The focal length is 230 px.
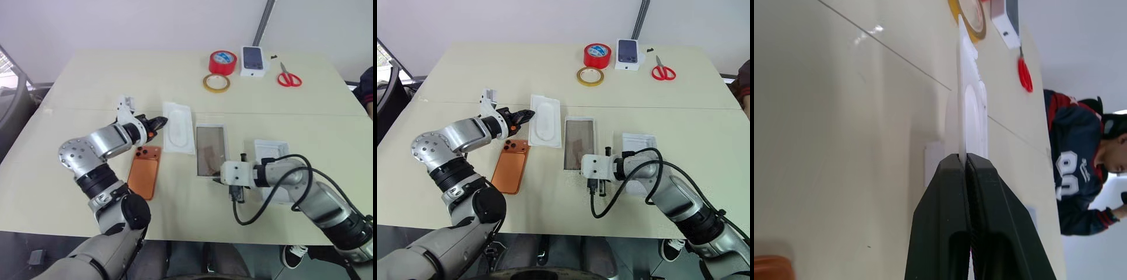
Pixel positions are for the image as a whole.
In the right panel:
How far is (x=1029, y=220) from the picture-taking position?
64mm

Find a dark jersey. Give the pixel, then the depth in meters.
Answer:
[1072, 176], 0.931 meters

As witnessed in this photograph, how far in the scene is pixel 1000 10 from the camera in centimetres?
42.3

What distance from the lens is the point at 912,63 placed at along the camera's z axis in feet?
0.726

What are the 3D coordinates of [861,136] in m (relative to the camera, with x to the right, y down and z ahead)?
(-0.055, -0.003, 0.162)

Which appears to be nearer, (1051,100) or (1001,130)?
(1001,130)

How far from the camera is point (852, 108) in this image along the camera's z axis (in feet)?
0.522

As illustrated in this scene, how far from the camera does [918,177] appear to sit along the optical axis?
203mm

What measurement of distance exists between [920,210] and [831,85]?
119mm

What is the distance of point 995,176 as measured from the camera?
7.4 centimetres

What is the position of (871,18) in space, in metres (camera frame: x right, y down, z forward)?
(-0.056, -0.100, 0.187)

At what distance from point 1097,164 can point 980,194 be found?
1110mm

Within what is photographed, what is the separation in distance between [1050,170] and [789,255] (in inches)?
26.63

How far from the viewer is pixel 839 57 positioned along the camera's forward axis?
15.8cm

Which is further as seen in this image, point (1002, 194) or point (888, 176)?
point (888, 176)

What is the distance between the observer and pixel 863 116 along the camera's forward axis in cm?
16.6

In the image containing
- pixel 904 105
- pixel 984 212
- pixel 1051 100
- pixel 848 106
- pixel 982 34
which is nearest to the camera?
pixel 984 212

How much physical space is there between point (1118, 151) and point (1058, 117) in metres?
0.282
